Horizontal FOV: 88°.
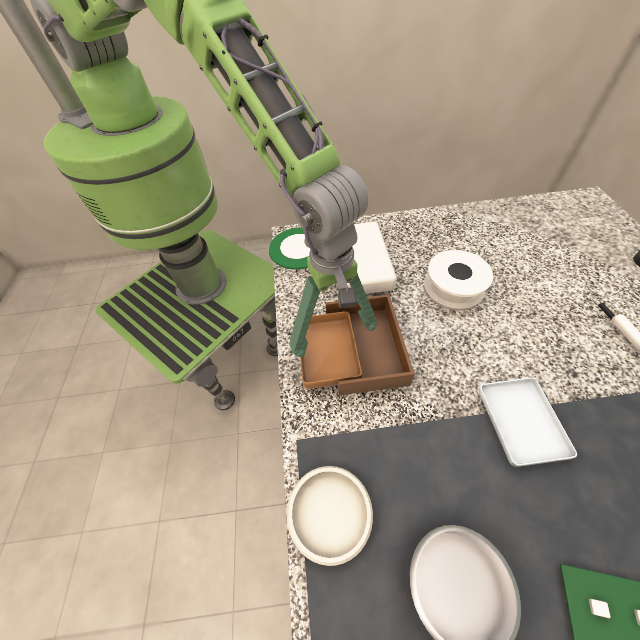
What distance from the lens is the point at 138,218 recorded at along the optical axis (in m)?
0.84

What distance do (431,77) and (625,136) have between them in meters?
1.04

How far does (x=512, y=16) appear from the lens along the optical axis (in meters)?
1.43

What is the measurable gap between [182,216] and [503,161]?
1.96 metres

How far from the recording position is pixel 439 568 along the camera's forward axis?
1.707ft

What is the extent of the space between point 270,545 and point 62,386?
129.7 centimetres

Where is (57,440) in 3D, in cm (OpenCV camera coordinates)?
(-119.3, 54.8, 149.4)

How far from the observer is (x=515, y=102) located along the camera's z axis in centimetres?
171.5

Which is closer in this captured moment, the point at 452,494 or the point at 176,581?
the point at 452,494

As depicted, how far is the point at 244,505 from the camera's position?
51.04 inches

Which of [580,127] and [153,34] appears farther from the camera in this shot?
[580,127]

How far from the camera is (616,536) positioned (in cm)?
53.7

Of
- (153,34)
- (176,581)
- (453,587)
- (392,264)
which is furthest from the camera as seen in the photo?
(153,34)

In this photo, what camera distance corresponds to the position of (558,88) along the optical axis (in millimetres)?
1685

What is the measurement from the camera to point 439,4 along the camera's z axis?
136.7 cm

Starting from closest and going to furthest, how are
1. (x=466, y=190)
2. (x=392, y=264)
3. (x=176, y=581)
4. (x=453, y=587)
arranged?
1. (x=453, y=587)
2. (x=392, y=264)
3. (x=176, y=581)
4. (x=466, y=190)

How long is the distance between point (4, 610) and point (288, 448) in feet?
4.51

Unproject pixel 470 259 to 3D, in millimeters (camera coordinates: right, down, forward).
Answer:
(391, -157, 853)

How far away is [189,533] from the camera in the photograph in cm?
125.2

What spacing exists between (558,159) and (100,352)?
288.9cm

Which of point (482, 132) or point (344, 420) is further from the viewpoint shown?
point (482, 132)

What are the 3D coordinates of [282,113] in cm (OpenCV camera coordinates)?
(-4.4, -24.4, 38.9)

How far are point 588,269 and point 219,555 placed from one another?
1.52m
